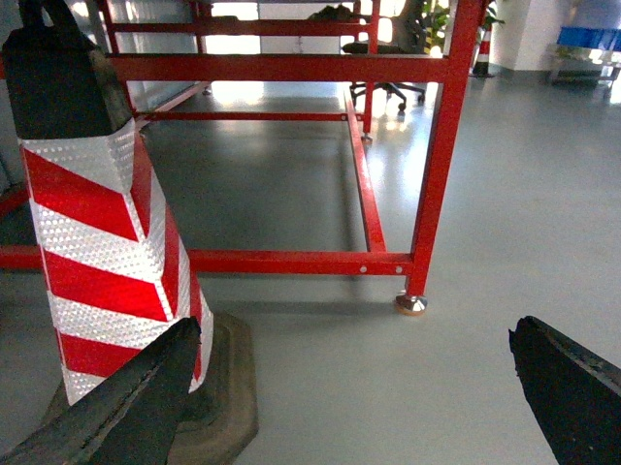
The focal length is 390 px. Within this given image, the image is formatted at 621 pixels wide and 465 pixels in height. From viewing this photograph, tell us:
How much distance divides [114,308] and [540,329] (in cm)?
56.5

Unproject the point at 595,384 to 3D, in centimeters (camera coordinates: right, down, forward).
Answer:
(5.5, 2.8, 7.7)

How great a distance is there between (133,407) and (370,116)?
2.11 m

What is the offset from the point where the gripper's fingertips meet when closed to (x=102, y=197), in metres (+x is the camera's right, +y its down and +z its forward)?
(-0.274, -0.077, 0.378)

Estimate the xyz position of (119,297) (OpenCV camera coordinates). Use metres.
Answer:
(-0.273, 0.078, 0.537)

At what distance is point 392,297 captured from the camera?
3.255ft

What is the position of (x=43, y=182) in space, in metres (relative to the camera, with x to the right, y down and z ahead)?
(-0.326, -0.070, 0.461)

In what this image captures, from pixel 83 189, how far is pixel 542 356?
1.694 ft

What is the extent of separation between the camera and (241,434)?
65.2 centimetres

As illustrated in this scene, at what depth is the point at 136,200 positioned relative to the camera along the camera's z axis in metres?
0.51

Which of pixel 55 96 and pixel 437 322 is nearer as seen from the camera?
pixel 55 96

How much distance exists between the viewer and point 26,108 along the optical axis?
43.1 centimetres

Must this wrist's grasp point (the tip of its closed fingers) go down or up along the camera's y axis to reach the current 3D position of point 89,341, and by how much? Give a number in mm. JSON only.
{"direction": "down", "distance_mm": 121}

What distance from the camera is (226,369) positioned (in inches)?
29.55

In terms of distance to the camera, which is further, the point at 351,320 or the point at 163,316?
the point at 351,320

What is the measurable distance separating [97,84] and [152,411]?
0.48m

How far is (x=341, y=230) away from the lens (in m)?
1.28

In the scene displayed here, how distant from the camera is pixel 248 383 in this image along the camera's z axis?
739mm

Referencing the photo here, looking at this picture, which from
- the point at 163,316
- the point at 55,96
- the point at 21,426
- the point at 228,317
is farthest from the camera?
the point at 228,317

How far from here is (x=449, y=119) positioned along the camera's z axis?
0.70m

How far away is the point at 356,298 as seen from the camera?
99.0cm

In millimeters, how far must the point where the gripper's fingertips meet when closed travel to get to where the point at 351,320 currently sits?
841

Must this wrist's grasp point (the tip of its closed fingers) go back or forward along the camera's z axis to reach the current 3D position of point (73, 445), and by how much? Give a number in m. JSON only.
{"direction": "back", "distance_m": 0.042}

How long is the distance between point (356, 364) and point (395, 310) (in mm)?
200

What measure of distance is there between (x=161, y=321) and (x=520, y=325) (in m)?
0.55

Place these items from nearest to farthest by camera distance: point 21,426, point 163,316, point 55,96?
point 55,96 → point 163,316 → point 21,426

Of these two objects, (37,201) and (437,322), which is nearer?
(37,201)
